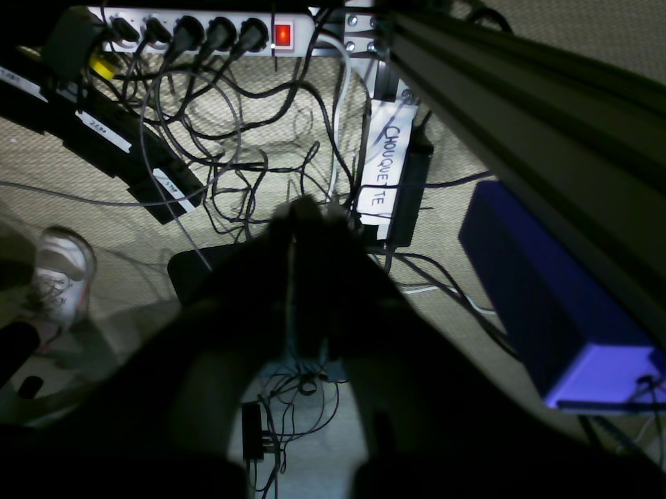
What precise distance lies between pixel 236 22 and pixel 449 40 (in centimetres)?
30.5

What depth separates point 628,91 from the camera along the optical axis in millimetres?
159

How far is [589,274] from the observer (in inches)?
5.88

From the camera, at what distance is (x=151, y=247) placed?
2.360 feet

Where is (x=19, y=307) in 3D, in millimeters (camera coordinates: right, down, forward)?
(-701, 129, 787)

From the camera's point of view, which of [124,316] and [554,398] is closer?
[554,398]

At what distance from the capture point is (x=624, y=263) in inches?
5.35

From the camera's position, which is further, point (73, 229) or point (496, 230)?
point (73, 229)

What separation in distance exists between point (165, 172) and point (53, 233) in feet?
0.97

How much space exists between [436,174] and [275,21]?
0.36 metres

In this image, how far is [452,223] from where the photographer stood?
751 mm

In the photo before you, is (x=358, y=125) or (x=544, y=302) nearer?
(x=544, y=302)

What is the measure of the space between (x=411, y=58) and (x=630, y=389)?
0.34m

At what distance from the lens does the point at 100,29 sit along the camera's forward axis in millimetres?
451

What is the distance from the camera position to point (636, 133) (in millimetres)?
141

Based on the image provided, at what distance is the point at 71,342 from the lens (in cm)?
86.7

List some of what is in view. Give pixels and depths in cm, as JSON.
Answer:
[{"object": "white power strip", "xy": [304, 33], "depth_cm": 49.1}, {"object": "blue box", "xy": [558, 305], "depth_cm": 14.0}]

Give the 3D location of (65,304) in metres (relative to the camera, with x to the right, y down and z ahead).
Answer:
(-0.559, 0.115, 0.746)
